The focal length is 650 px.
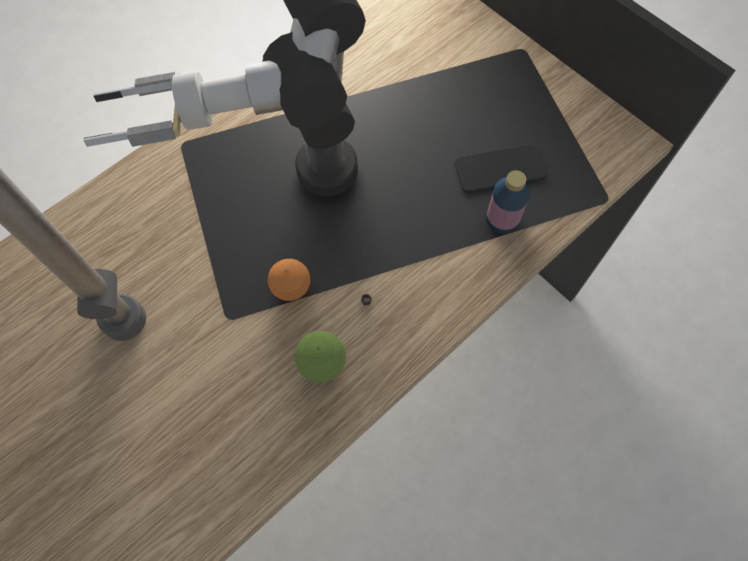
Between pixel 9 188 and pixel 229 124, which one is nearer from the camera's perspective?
pixel 9 188

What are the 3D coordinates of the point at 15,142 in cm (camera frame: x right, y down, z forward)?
(-116.6, -44.8, 212.5)

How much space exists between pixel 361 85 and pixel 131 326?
61.7cm

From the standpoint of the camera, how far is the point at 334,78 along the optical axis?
814 mm

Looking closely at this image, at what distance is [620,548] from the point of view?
161.0 cm

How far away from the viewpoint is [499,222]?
1.093m

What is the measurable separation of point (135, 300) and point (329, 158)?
0.391 metres

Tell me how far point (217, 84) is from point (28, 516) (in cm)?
67.3

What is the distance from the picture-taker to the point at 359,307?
3.518 ft

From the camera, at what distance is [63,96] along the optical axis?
7.213 ft

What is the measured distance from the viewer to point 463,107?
123.3cm

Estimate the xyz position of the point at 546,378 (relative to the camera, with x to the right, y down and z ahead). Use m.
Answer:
(0.470, 0.269, 1.785)

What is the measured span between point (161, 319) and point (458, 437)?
3.074 ft

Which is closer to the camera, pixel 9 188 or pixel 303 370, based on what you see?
pixel 9 188

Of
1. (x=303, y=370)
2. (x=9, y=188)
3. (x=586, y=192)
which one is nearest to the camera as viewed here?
(x=9, y=188)

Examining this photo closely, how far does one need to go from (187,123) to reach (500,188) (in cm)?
48.9

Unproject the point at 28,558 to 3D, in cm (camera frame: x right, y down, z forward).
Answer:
(-48.9, 39.3, 92.4)

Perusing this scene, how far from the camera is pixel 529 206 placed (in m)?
1.144

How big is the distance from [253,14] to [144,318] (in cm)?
163.5

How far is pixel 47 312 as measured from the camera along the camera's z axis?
42.33 inches

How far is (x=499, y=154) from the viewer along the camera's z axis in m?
1.179

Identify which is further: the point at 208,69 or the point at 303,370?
the point at 208,69

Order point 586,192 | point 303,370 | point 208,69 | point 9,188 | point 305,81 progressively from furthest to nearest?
point 208,69 → point 586,192 → point 303,370 → point 305,81 → point 9,188
